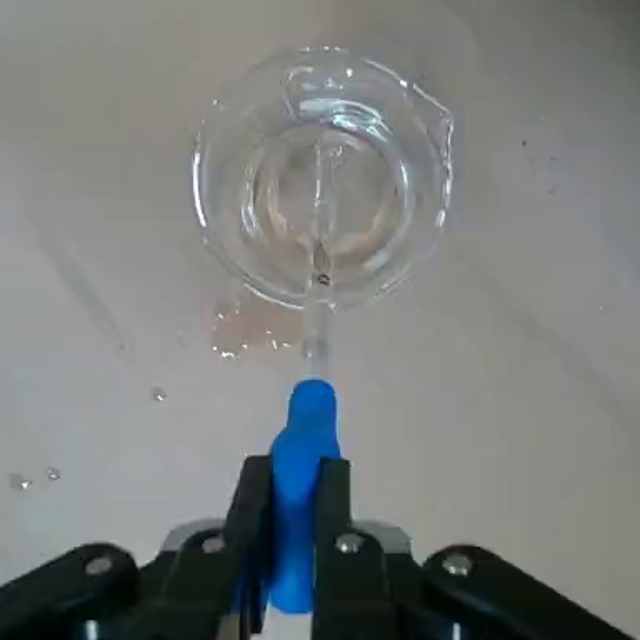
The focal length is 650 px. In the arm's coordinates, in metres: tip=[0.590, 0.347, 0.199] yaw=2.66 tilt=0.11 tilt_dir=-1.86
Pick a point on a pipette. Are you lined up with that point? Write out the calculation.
Pipette: at (304, 437)
Going straight down, the gripper lands at: (328, 360)
Error right in the picture: about 0.001 m
Error up in the picture: about 0.013 m, ignoring height (the point only appears below the landing spot because of the viewpoint)
Picture right, in the arm's axes = (cos(yaw), sin(yaw)) = (cos(2.66), sin(2.66)) = (-0.886, 0.463)
Picture up, in the arm's axes = (-sin(yaw), cos(yaw)) = (-0.463, -0.886)
Move = error right * picture right + error up * picture up = 0.001 * (-0.886, 0.463) + 0.013 * (-0.463, -0.886) = (-0.007, -0.011) m
Target = tip + move = (0.590, 0.347) + (-0.007, -0.011) = (0.583, 0.336) m
Distance to move = sqrt((-0.007)^2 + (-0.011)^2) = 0.013 m
Lined up (within 0.02 m)? 0.013 < 0.02, so yes
